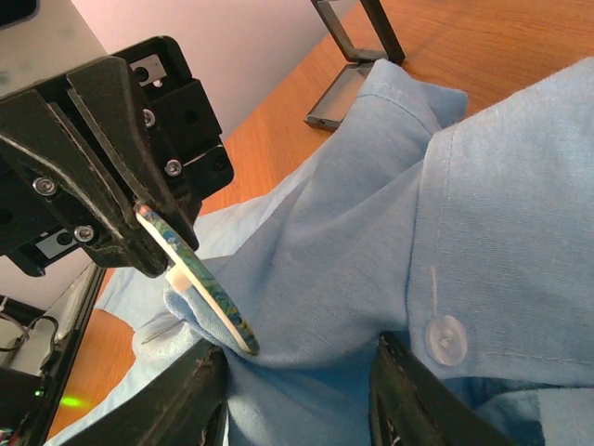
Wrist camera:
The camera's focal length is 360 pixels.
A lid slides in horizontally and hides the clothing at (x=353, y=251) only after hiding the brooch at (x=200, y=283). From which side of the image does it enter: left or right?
left
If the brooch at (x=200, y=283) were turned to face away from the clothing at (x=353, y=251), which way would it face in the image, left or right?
left
